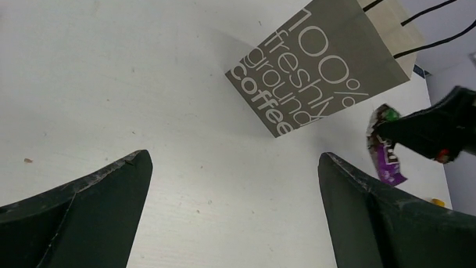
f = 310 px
**In this picture, the bag at (348, 48) is left of the gripper or right? Answer in a sentence.**
Aligning the TCP with the bag at (348, 48) requires a shift to the right.

**What's the approach-axis offset to the bag at (348, 48) from the fingertips? Answer in a sentence.**
For the fingertips to be even with the bag at (348, 48), the arm must advance 7.4 inches.

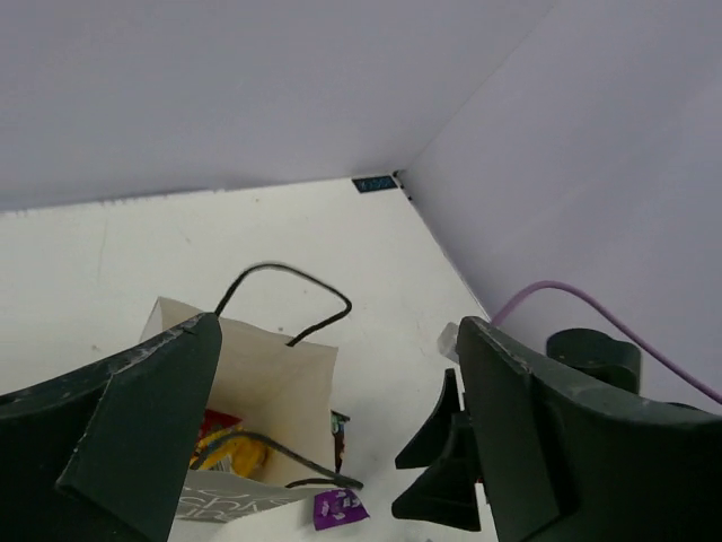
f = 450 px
**In this picture, the bag at (272, 383) is left of the gripper or right? Answer in a sentence.**
Aligning the TCP with the bag at (272, 383) requires a shift to the left.

**What's the approach-axis offset to the purple snack at (336, 507) from the fingertips? Answer in a sentence.**
For the fingertips to be even with the purple snack at (336, 507), the arm must advance 0.8 inches.

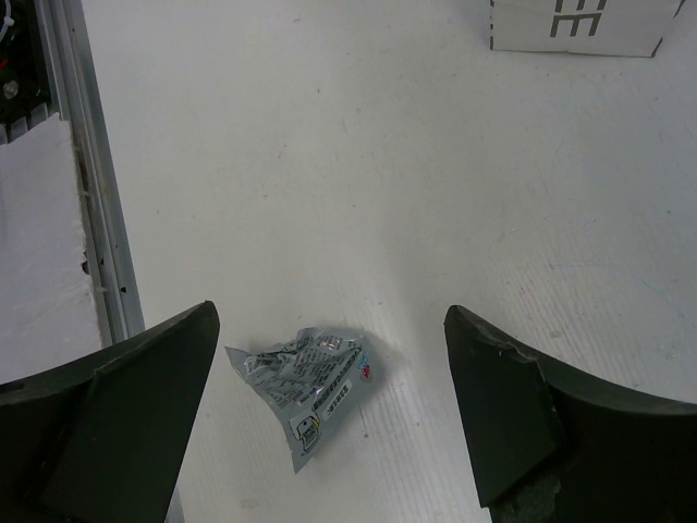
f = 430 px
**In this picture, the silver-grey snack at (310, 378) is left of the gripper or right? Answer in a sentence.**
Aligning the TCP with the silver-grey snack at (310, 378) requires a shift to the left.

**What's the approach-axis offset to the silver-grey snack at (310, 378) from the fingertips? Answer in a sentence.**
For the fingertips to be even with the silver-grey snack at (310, 378), the arm must advance 1.4 inches.

